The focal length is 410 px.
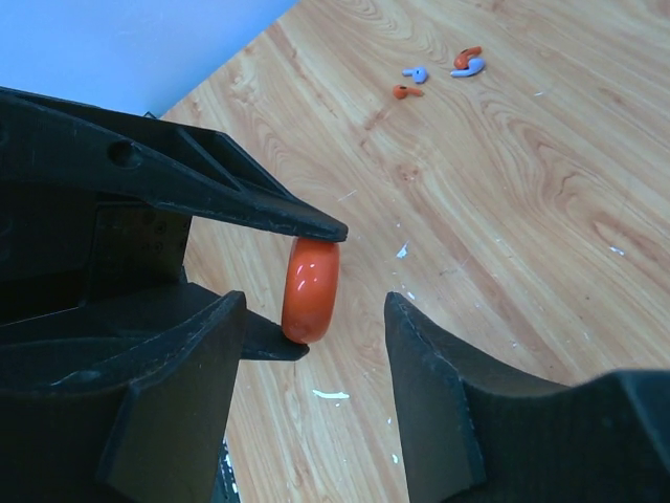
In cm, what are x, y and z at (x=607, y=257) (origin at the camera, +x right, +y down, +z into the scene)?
(19.7, 0.6, 28.8)

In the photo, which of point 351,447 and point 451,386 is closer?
point 451,386

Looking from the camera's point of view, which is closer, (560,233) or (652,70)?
(560,233)

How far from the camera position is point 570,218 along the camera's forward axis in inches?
12.24

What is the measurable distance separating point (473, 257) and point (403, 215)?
79 millimetres

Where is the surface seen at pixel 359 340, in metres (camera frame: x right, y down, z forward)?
(0.024, 0.078, 0.349)

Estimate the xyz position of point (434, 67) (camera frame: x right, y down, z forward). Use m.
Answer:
(0.112, -0.197, 0.441)

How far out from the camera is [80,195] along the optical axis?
143 millimetres

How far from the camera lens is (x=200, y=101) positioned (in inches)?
25.32

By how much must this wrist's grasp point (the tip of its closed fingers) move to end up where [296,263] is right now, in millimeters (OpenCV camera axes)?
(-7, -14, 5)

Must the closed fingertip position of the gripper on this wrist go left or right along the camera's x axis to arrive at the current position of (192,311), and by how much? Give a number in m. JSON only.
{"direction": "left", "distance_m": 0.054}

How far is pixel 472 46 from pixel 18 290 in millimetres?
450

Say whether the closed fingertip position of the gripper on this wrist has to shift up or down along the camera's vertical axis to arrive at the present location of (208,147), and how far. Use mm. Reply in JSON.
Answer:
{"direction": "up", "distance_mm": 63}

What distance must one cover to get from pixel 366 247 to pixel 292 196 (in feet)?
0.724

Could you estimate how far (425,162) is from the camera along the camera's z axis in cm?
39.5

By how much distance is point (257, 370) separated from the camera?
383 millimetres

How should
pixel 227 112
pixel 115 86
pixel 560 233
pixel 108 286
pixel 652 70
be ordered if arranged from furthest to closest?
pixel 115 86, pixel 227 112, pixel 652 70, pixel 560 233, pixel 108 286

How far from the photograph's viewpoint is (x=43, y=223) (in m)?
0.135

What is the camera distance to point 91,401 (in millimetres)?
54

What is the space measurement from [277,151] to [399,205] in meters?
0.192

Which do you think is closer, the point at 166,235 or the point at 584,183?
the point at 166,235

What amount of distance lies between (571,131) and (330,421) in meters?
0.313

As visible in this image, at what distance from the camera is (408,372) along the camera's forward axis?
0.107m

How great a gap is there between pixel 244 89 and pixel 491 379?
1.988 ft

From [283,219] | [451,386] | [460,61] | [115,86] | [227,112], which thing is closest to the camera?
[451,386]

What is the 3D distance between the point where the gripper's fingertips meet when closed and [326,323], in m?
0.014

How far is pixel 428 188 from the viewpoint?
38.1 cm
